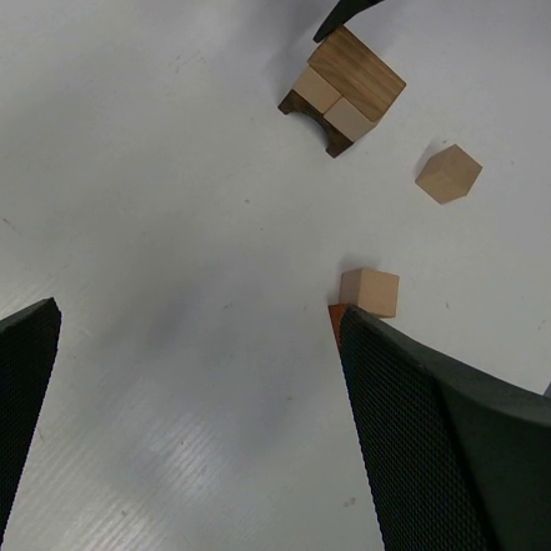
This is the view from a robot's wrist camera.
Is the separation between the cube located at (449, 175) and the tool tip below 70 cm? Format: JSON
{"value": true}
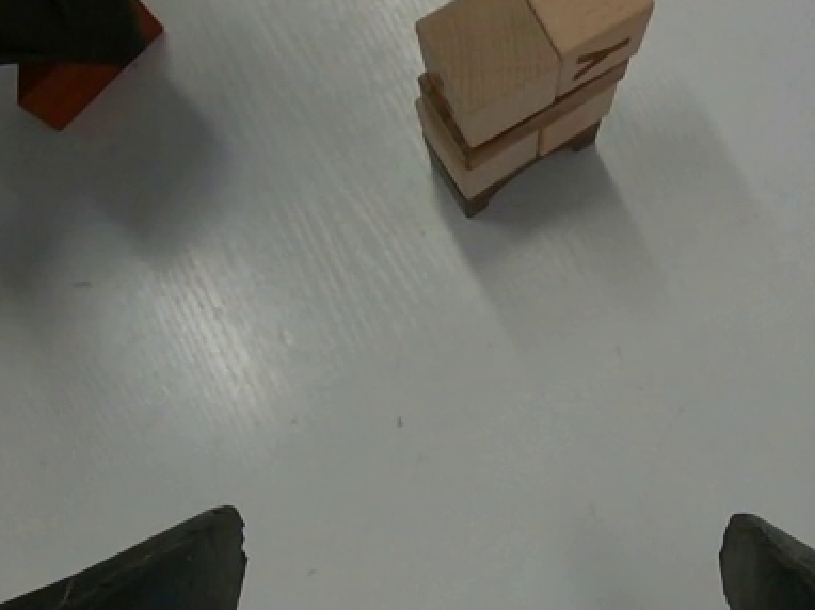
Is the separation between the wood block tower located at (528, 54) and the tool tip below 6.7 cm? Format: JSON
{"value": false}
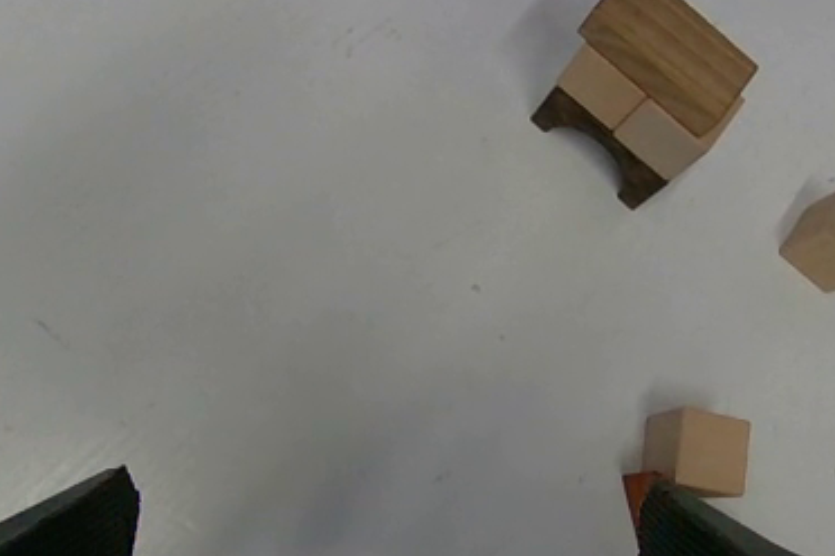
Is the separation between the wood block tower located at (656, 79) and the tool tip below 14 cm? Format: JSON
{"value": false}
